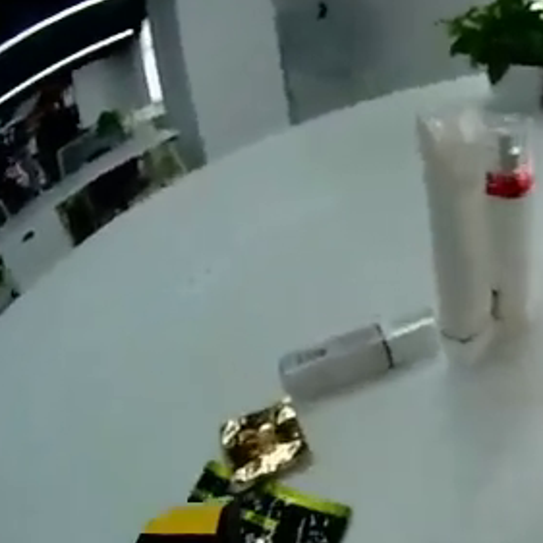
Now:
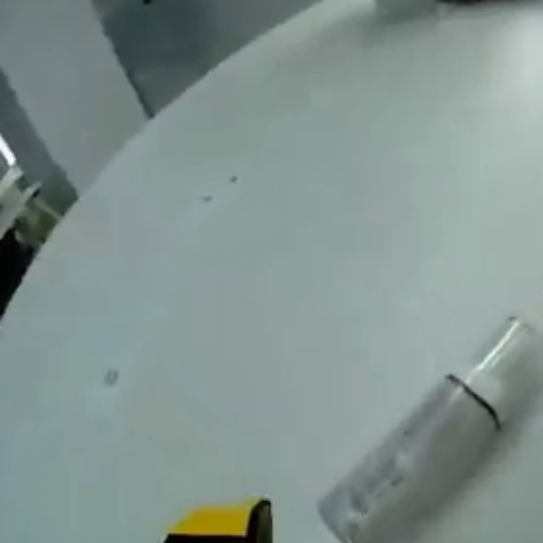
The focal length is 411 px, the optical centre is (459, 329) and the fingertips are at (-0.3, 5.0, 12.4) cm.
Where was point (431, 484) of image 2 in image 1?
[339, 371]
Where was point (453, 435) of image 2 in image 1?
[361, 350]
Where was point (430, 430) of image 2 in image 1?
[353, 347]
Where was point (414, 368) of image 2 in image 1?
[366, 313]
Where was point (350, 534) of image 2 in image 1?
[285, 381]
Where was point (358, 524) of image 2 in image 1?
[289, 375]
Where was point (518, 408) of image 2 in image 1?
[410, 359]
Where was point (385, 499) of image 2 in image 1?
[310, 365]
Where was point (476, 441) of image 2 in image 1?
[375, 366]
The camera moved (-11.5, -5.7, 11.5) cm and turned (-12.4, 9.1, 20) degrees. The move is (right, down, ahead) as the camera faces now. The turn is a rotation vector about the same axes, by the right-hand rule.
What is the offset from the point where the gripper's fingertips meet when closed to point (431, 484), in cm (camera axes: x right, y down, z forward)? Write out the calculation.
Match in image 1: (339, 371)
Lens distortion: small
Without the rotation = (339, 371) rotated by (12.4, -9.1, -20) degrees = (274, 335)
Shift in x = 274 - 431 = -157 px
Pixels from centre = 274 - 459 = -185 px
Depth = (focal length · move right - pixels from centre · move ahead) / shift = (411 · (-11.5) - (-185) · 11.5) / (-157) = (-4726.5 - (-2127.5)) / (-157) = -2599 / (-157) = 16.6 cm
Right of the camera ≈ -1.2 cm
Down from the camera ≈ 6.6 cm
Offset = (right, down, depth) - fingertips = (-1.2, 6.6, 16.6) - (-0.3, 5.0, 12.4) = (-0.9, 1.6, 4.2) cm
Would the fingertips close on that exact spot? no
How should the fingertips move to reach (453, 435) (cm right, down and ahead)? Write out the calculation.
Match in image 1: (361, 350)
Lens distortion: small
Without the rotation = (361, 350) rotated by (12.4, -9.1, -20) degrees = (288, 307)
Shift in x = 288 - 453 = -165 px
Pixels from centre = 288 - 459 = -171 px
Depth = (focal length · move right - pixels from centre · move ahead) / shift = (411 · (-11.5) - (-171) · 11.5) / (-165) = (-4726.5 - (-1966.5)) / (-165) = -2760 / (-165) = 16.7 cm
Right of the camera = (x - centre x) · depth / focal length = (453 - 459) · 16.7 / 411 = -0.2 cm
Down from the camera = (y - centre y) · depth / focal length = (435 - 329) · 16.7 / 411 = 4.3 cm
Offset = (right, down, depth) - fingertips = (-0.2, 4.3, 16.7) - (-0.3, 5.0, 12.4) = (0.1, -0.7, 4.3) cm
Would the fingertips close on that exact spot? no
